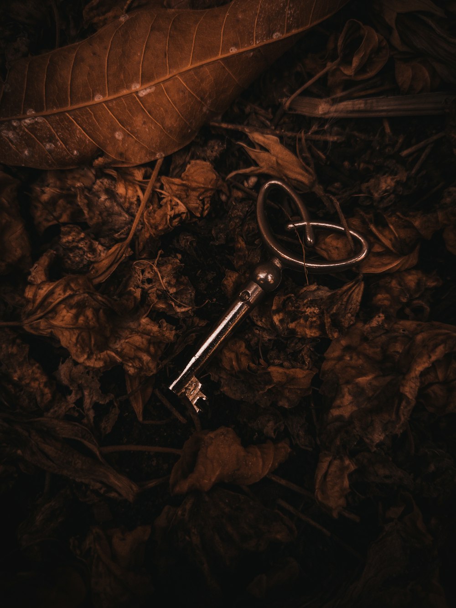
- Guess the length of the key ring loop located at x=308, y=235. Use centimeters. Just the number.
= 3.4
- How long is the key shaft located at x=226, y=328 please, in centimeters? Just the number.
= 5.0
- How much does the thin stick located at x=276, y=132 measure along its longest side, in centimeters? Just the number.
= 4.2
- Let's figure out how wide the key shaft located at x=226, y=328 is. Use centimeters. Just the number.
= 0.5
